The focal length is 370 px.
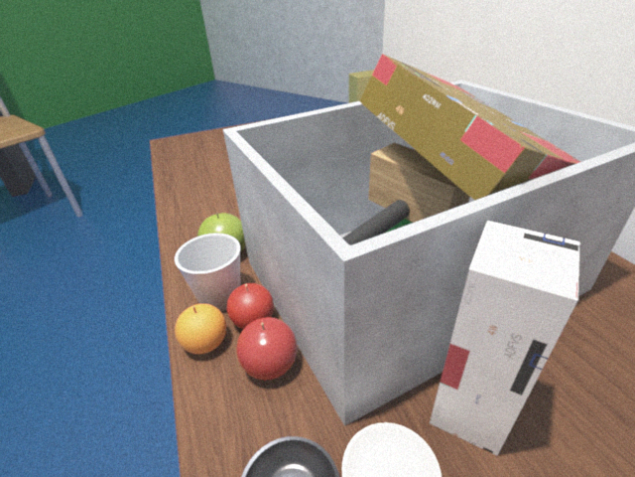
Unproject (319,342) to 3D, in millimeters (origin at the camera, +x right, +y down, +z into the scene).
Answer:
(2, 103, 370)

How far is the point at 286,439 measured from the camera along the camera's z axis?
0.355 meters

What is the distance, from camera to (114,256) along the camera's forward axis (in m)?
1.658

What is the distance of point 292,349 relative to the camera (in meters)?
0.411

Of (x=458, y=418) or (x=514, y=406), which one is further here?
(x=458, y=418)

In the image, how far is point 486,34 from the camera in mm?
808

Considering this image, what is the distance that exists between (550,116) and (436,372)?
0.360 metres

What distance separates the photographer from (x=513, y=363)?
283 mm

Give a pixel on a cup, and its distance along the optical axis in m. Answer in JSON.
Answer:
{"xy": [210, 258], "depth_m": 0.541}

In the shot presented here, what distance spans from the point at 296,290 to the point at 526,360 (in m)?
0.214

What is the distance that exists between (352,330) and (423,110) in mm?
235

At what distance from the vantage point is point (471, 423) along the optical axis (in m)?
0.347

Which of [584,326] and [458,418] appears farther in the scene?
[584,326]

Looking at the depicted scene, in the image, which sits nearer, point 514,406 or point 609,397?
point 514,406

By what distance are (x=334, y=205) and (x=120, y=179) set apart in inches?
83.11

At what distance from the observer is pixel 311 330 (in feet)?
1.267

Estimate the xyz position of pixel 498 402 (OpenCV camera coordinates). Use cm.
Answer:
(15.3, 13.8, 31.4)

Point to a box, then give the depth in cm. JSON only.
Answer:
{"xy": [504, 331], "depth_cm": 27.1}

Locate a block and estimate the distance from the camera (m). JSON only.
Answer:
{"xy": [412, 183], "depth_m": 0.443}

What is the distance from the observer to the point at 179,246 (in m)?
0.646
